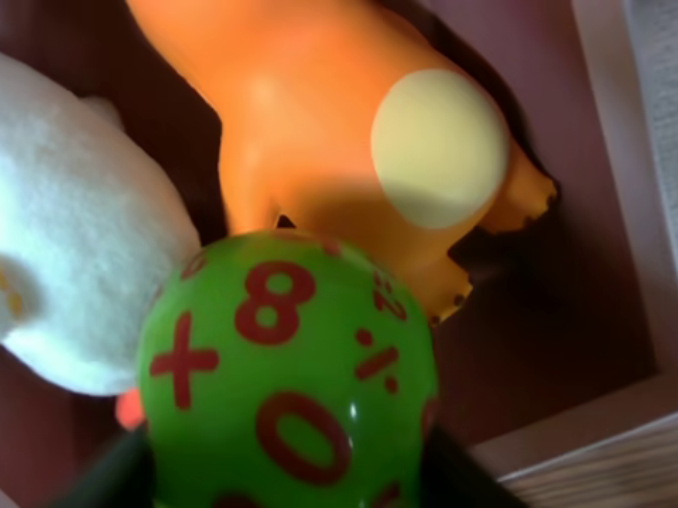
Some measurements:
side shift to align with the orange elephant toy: 0.8 in to the right
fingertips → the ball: 1.2 in
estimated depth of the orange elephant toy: 4.3 in
